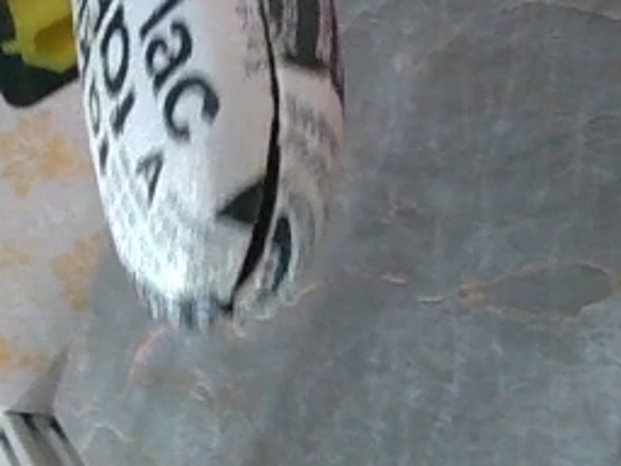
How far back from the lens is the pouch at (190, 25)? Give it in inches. 5.2 inches
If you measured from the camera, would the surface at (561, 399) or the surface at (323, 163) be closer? the surface at (323, 163)
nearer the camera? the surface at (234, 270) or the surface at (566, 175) the surface at (234, 270)
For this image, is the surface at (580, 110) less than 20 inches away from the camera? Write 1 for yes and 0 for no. 1
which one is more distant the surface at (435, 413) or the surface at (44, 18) the surface at (435, 413)
